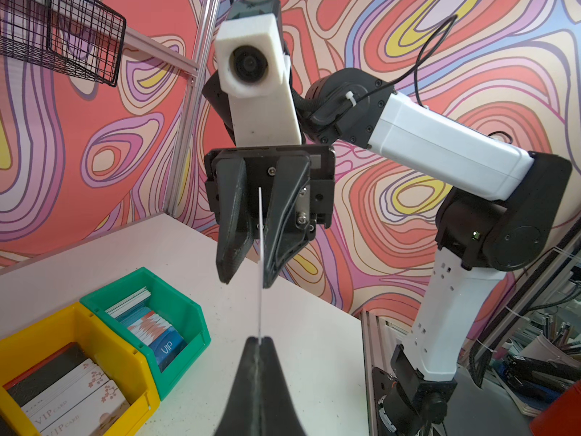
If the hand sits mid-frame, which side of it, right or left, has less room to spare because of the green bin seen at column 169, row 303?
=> left
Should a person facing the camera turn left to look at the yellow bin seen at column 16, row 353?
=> no
